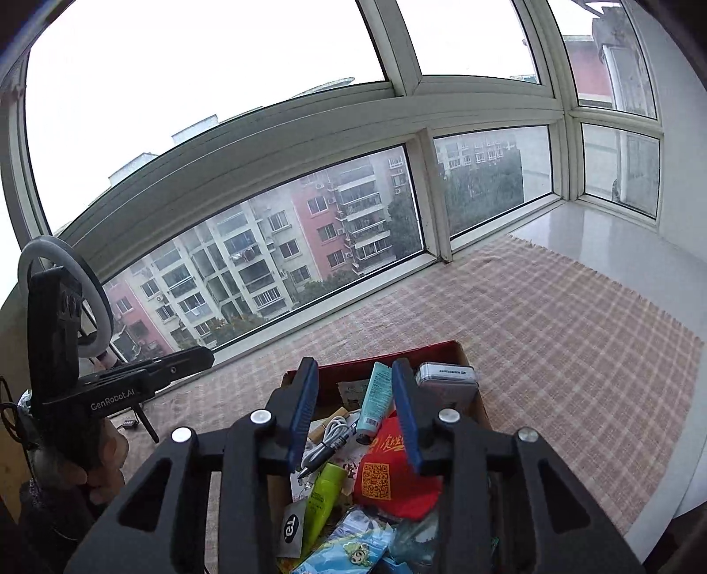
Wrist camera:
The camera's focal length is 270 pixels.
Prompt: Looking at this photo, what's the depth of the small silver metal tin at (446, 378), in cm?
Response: 26.4 centimeters

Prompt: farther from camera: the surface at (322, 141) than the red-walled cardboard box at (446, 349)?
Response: yes

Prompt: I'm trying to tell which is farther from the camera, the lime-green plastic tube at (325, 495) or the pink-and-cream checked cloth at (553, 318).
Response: the pink-and-cream checked cloth

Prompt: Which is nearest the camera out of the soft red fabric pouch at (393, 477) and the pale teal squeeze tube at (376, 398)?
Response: the soft red fabric pouch

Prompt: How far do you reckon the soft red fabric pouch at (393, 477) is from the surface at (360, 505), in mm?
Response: 69 millimeters

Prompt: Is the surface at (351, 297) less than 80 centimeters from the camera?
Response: yes

